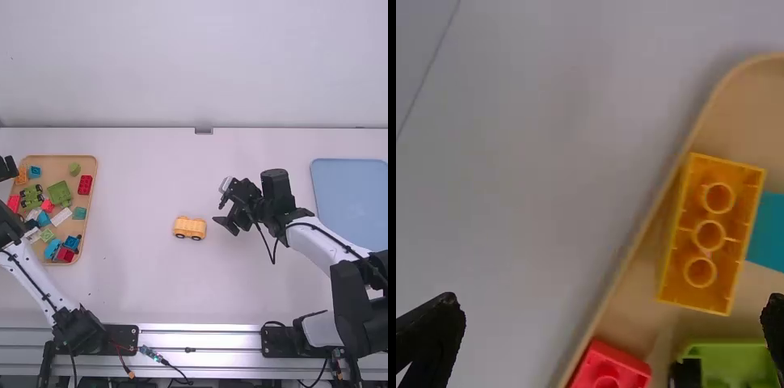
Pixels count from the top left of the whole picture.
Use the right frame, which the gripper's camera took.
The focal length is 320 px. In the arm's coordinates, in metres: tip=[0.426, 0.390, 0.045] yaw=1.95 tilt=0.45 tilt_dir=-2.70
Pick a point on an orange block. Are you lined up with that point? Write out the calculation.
Orange block: pixel (709, 235)
Where the gripper would land: (615, 268)
Offset right in the image ~ 0.042 m
Offset up in the image ~ 0.017 m
Image right, in the arm's axes = (cos(yaw), sin(yaw)) = (cos(1.95), sin(1.95)) = (-0.370, 0.929)
Image up, in the arm's axes = (-sin(yaw), cos(yaw)) = (-0.929, -0.370)
Move = offset right * image right + offset up * image up = 0.042 * (-0.370, 0.929) + 0.017 * (-0.929, -0.370) = (-0.031, 0.033) m
Target = tip + move = (0.426, 0.390) + (-0.031, 0.033) = (0.395, 0.423) m
Distance to move = sqrt((-0.031)**2 + 0.033**2) = 0.045 m
Lined up (within 0.02 m)? 0.045 >= 0.02, so no
